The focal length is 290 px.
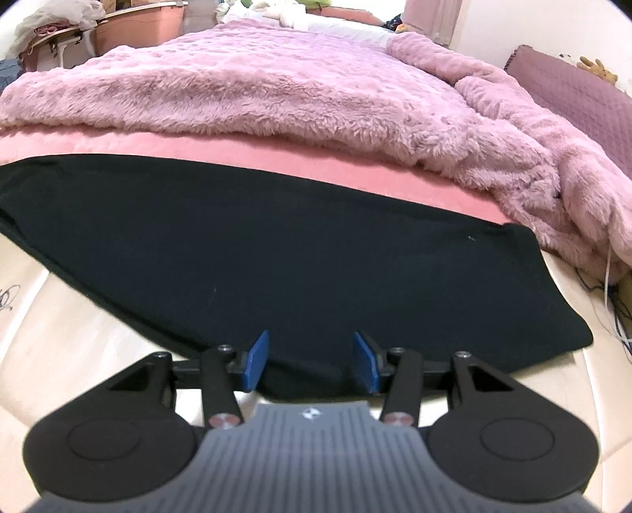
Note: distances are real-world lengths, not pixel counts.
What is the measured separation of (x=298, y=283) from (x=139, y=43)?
2.012m

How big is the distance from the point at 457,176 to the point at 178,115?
421 millimetres

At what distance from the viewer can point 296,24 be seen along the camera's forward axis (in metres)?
1.475

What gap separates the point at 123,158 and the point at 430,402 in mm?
430

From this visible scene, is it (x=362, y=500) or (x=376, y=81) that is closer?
(x=362, y=500)

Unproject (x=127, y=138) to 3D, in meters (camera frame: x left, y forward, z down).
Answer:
(0.286, 0.361, -0.196)

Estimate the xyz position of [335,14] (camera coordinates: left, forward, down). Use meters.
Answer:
(-0.173, 1.661, -1.929)

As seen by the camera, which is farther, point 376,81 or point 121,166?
point 376,81

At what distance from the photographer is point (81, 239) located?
22.8 cm

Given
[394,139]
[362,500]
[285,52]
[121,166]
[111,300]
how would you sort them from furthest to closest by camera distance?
[285,52] → [394,139] → [121,166] → [111,300] → [362,500]

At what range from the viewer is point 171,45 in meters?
0.833

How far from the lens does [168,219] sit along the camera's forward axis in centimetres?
26.0

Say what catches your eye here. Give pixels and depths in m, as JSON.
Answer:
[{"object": "black pants", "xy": [300, 253], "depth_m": 0.253}, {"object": "fluffy pink blanket", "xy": [277, 87], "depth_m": 0.349}]

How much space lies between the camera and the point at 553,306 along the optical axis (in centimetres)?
24.8

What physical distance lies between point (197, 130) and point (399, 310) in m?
0.353

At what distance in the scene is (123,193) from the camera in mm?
280

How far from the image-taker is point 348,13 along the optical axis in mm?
1657

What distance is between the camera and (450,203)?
0.379m
